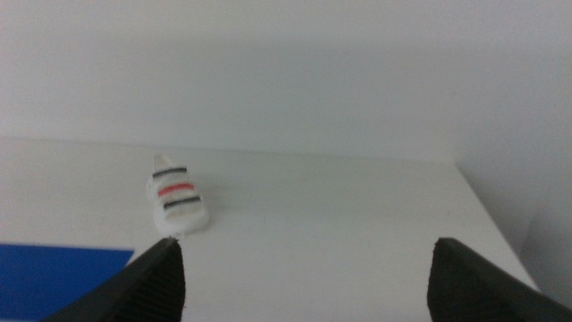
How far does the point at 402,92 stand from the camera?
60.1 cm

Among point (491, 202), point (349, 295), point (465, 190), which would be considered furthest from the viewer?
point (491, 202)

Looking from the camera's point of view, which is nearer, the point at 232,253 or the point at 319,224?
the point at 232,253

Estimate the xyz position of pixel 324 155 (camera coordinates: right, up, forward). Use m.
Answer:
(0.072, 0.013, 0.651)

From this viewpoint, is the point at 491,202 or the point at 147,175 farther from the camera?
the point at 491,202

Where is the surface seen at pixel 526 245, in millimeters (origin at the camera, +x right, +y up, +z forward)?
(418, -139, 686)

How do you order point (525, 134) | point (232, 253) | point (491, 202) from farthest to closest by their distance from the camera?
point (491, 202) → point (525, 134) → point (232, 253)

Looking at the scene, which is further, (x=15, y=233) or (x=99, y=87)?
(x=99, y=87)

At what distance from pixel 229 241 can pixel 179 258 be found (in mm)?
327

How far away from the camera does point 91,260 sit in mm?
396

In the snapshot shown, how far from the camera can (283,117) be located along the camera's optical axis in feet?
2.063

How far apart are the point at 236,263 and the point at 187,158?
0.269 meters

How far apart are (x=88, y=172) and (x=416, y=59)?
0.494m

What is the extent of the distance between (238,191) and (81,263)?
0.206m

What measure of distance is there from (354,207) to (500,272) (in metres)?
0.415

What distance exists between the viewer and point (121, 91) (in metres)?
0.631

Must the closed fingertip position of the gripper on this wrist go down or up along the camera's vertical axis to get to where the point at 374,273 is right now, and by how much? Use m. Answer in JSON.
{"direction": "down", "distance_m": 0.075}

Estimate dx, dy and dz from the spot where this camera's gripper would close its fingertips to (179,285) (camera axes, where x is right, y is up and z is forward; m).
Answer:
(-0.035, -0.002, -0.007)

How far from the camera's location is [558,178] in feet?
2.062

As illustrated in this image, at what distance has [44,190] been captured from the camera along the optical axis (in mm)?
522

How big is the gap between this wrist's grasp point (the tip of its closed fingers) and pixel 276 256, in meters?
0.300

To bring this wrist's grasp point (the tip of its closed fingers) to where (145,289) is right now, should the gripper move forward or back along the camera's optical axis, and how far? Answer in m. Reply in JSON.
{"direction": "back", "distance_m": 0.030}

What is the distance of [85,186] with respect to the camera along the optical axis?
0.536 metres

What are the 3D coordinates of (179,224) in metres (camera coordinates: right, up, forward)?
(-0.112, -0.069, 0.448)

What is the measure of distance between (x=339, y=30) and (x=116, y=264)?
0.413m

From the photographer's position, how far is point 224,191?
0.534 m

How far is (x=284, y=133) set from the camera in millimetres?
640
